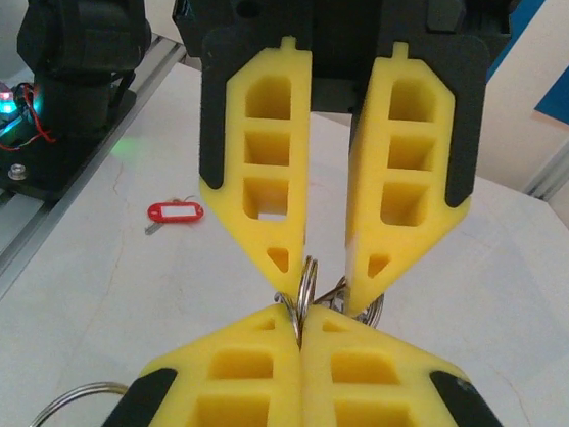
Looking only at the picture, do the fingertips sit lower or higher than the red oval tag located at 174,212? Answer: lower
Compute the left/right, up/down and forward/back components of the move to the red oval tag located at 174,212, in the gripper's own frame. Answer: 112 millimeters left; 112 millimeters down; 235 millimeters forward
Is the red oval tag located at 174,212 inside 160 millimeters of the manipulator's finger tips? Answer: no
